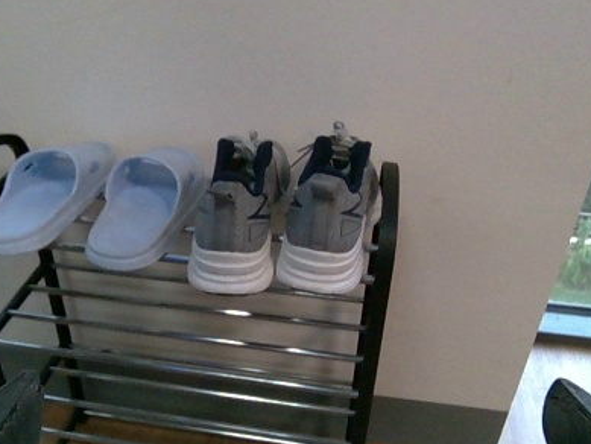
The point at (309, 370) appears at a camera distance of 93 centimeters.
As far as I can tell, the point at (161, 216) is 61 centimeters from the camera.
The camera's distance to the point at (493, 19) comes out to 63 centimeters.
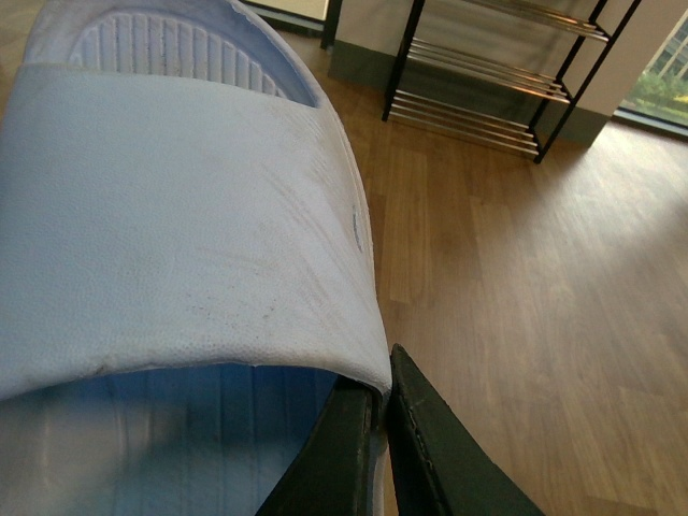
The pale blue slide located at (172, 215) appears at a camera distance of 7 centimeters.
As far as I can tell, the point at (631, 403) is 71 centimeters from the camera.
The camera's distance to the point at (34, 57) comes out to 10 centimeters.
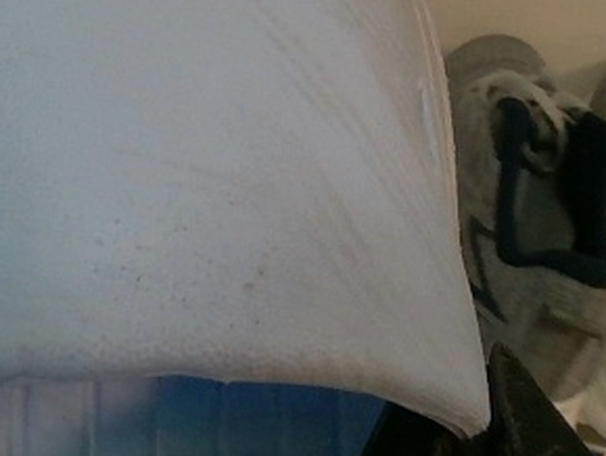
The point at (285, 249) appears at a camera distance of 8 centimeters.
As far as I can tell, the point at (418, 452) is 8 centimeters from the camera.
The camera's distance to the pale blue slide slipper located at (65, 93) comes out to 8 centimeters.
